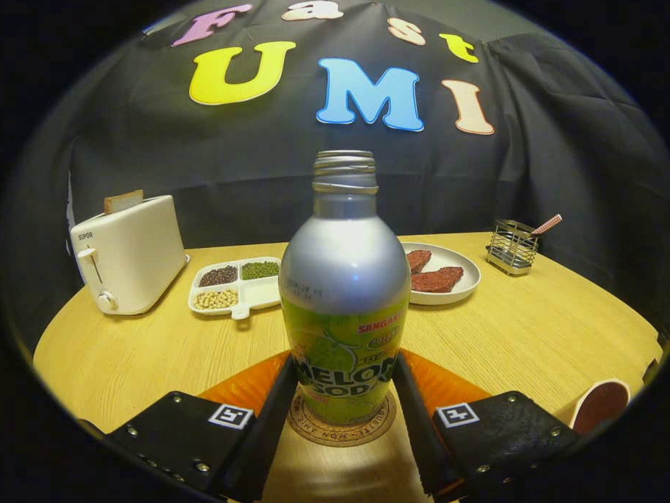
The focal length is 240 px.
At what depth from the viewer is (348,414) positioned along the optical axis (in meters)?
0.113

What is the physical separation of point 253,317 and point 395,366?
0.679ft

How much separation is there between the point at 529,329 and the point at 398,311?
25.8 centimetres

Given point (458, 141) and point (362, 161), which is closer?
point (362, 161)

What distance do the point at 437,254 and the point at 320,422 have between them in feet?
1.186

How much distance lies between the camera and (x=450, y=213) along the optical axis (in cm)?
68.4

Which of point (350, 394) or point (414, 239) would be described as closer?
point (350, 394)

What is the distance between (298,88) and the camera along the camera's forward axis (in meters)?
0.463

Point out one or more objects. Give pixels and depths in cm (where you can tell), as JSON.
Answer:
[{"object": "round wooden table", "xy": [528, 331], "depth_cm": 20.5}, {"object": "silver bottle", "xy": [344, 280], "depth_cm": 8.2}, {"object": "plate", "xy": [470, 279], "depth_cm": 31.2}, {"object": "cup", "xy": [600, 405]}, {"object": "white toaster", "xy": [127, 255]}, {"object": "round cork coaster", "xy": [376, 425], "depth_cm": 11.8}]

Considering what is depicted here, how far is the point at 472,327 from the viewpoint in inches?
9.10

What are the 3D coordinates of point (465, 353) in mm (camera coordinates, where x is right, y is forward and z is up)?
(133, 196, -119)

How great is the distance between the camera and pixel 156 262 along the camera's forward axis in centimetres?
29.4

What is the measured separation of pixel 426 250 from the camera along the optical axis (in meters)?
0.411

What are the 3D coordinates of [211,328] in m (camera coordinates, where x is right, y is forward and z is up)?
(-0.155, 0.251, -0.107)

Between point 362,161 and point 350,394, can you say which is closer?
point 362,161

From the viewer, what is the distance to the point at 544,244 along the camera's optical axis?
57.7 cm

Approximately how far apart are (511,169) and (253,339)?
96.2 centimetres

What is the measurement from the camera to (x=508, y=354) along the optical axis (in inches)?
7.08
